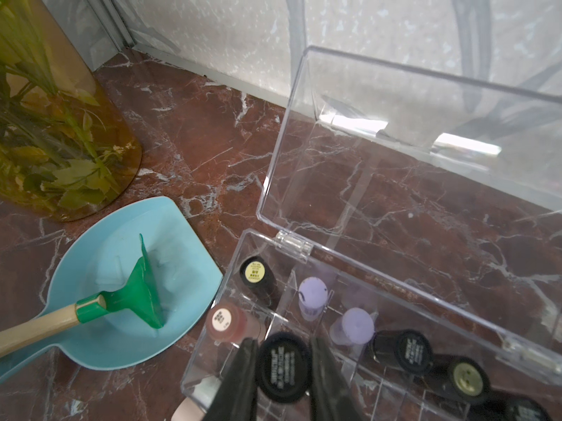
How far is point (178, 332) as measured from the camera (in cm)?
20.4

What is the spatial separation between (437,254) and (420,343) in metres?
0.12

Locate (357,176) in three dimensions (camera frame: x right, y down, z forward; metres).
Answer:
(0.086, -0.036, 0.268)

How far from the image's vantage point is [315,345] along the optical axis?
8.6 cm

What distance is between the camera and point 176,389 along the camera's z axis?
0.19 metres

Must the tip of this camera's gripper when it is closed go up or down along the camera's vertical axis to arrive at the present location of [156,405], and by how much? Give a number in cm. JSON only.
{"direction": "down", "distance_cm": 9.5}

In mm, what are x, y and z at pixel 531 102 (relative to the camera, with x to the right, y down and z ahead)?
(227, -92, 215)

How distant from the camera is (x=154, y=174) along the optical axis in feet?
0.98

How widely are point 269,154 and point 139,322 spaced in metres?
0.21

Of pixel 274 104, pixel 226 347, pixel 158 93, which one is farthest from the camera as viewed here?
pixel 158 93

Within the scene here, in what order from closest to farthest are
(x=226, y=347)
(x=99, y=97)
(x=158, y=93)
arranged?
(x=226, y=347)
(x=99, y=97)
(x=158, y=93)

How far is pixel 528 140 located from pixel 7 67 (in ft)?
1.54

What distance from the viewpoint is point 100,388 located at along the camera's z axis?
19.8 cm

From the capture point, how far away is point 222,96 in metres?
0.35

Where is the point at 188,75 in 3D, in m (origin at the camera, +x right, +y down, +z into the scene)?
(-0.149, -0.204, 0.384)

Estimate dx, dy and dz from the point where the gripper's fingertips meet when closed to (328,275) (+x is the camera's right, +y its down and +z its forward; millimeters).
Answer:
(27, -16, 43)

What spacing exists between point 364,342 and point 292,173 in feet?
0.62

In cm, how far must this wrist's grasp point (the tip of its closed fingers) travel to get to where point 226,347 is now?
13.2

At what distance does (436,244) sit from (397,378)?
11.7 cm

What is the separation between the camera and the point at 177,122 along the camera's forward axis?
0.34 m

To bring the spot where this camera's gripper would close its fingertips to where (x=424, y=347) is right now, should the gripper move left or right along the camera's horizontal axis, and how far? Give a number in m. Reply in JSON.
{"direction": "right", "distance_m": 0.075}

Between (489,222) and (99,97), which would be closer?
(489,222)

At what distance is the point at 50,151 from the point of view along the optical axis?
0.24 m

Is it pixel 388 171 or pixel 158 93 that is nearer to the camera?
pixel 388 171

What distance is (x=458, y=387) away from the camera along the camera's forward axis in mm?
114

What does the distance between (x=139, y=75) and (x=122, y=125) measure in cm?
16.7

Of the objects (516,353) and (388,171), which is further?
(388,171)
